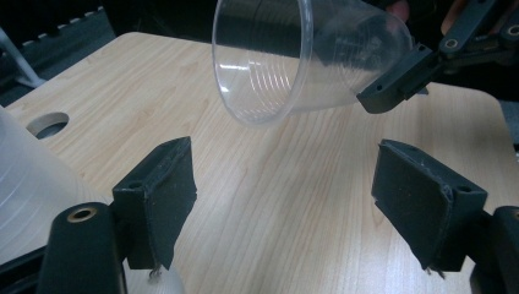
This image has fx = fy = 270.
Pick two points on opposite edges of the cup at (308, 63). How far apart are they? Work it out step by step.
Real size ~ 9.4 cm
Edge pixels: (213, 63), (394, 63)
Apparent size = 394 - 213 = 181 px
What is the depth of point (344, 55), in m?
0.108
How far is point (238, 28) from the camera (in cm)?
13.7
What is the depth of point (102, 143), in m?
0.301
